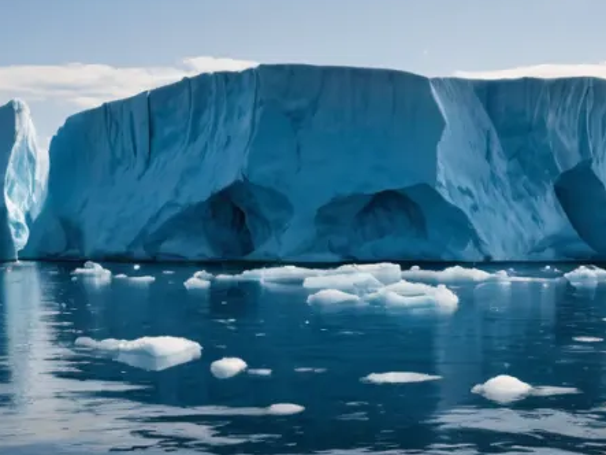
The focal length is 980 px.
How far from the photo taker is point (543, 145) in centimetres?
2911

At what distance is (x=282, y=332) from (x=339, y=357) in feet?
7.08

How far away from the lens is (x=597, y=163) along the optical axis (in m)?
30.1

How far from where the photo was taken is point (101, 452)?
4859mm

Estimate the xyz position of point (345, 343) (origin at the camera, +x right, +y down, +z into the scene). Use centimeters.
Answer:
(41, 114, 981)

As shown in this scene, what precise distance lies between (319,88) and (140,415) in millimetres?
22507

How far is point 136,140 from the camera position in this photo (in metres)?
30.3

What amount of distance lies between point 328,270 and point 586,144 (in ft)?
38.1

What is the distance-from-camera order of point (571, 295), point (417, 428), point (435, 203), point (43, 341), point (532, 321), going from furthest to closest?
point (435, 203)
point (571, 295)
point (532, 321)
point (43, 341)
point (417, 428)

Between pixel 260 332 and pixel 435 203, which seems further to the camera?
pixel 435 203

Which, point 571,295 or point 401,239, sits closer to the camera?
point 571,295

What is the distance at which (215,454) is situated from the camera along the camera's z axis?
488 centimetres

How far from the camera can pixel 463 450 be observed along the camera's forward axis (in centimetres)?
504

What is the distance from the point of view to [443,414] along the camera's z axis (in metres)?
6.03

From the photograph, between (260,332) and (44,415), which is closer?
(44,415)

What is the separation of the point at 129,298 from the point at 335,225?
12380 mm

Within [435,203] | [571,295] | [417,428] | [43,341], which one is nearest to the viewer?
[417,428]

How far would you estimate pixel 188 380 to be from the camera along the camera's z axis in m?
7.29

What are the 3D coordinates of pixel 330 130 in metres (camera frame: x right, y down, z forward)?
(0.75, -2.71, 27.55)

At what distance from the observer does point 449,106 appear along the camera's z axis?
2835 centimetres

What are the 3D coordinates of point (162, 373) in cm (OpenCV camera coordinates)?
(-110, 113, 765)

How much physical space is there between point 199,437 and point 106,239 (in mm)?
25184

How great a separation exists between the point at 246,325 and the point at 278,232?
1629 cm
